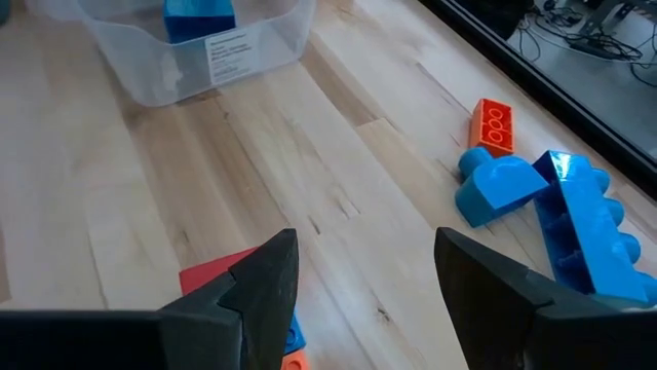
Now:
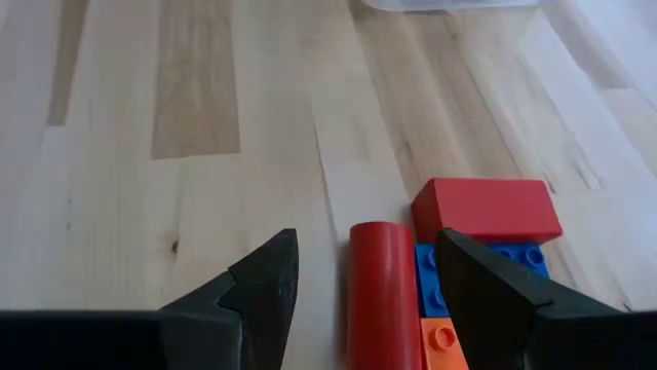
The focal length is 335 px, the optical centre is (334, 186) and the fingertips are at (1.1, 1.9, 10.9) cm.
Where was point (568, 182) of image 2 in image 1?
[330, 218]
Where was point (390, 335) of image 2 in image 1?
out of view
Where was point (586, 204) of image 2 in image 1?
[347, 233]
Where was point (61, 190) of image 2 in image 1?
out of view
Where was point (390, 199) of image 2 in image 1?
[168, 288]
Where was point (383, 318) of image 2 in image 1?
out of view
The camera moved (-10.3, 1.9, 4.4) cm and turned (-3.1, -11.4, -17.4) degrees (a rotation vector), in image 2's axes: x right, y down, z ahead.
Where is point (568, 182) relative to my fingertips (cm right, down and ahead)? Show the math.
Match in image 1: (330, 218)
Lens distortion: small
Corrected for the turn = (330, 218) rotated by (3.1, 11.4, 17.4) degrees = (389, 208)
Parallax in x = 389 - 568 = -179 px
Pixels from centre = 389 - 334 = 55 px
Depth = (focal length × move right - pixels from centre × move ahead) / parallax = (335 × (-10.3) - 55 × 4.4) / (-179) = (-3450.5 - 242) / (-179) = -3692.5 / (-179) = 20.6 cm
Right of the camera = (x - centre x) × depth / focal length = (568 - 334) × 20.6 / 335 = 14.4 cm
Down from the camera = (y - centre y) × depth / focal length = (182 - 186) × 20.6 / 335 = -0.2 cm
From the fingertips = (right, down, depth) - fingertips = (14.4, -0.2, 20.6) - (1.1, 1.9, 10.9) = (13.3, -2.1, 9.7) cm
Would closing now pinch that exact spot? no
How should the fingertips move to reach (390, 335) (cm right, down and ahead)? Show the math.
Match in image 1: out of view, so can't triangulate
Depth by eye ≈ 12.5 cm
Right of the camera = (x - centre x) × depth / focal length = (390 - 334) × 12.5 / 335 = 2.1 cm
Down from the camera = (y - centre y) × depth / focal length = (335 - 186) × 12.5 / 335 = 5.6 cm
From the fingertips = (right, down, depth) - fingertips = (2.1, 5.6, 12.5) - (1.1, 1.9, 10.9) = (1.0, 3.7, 1.6) cm
Would closing now pinch that exact spot? no
